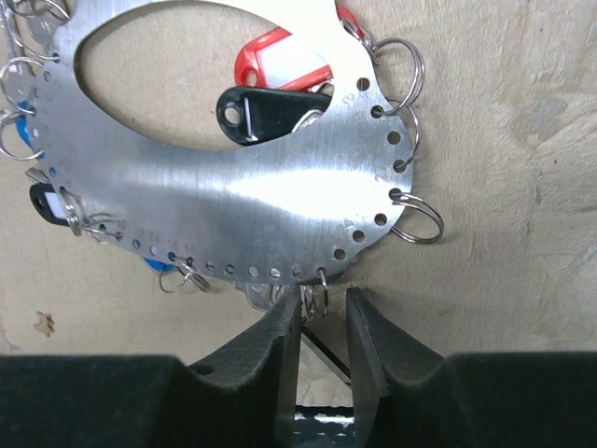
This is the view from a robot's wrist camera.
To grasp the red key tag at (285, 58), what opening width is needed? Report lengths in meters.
Looks like 0.019 m.
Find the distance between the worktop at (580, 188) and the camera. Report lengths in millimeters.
124 mm, roughly.
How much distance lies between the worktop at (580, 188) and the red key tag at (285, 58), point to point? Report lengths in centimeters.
About 10.4 cm, straight-line.
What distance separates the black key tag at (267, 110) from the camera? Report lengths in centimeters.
I'd say 14.1 cm.
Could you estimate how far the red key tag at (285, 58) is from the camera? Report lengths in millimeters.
The depth is 139 mm.
